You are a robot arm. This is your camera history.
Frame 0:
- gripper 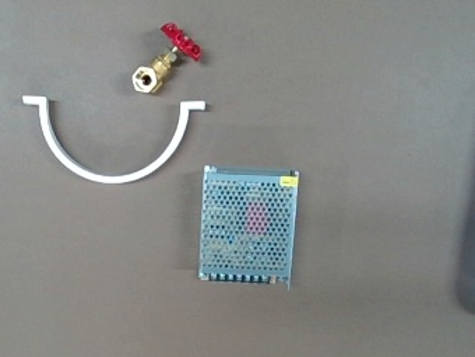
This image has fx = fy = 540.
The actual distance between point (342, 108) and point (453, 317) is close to 11 in.
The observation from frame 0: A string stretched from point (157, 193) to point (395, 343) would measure 13 in.
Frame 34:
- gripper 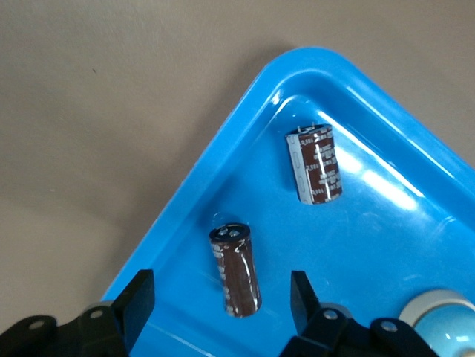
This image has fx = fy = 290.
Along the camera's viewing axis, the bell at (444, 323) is 8 in out.
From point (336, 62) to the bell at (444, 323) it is 8 in.
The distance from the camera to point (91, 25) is 7 in.
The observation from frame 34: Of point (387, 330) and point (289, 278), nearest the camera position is point (387, 330).
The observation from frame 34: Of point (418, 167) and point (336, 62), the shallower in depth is point (336, 62).
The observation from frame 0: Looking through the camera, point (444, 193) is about 25 in away.
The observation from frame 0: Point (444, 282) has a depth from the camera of 26 in.
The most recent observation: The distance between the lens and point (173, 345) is 9 in.
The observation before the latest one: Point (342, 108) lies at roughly 25 in from the camera.
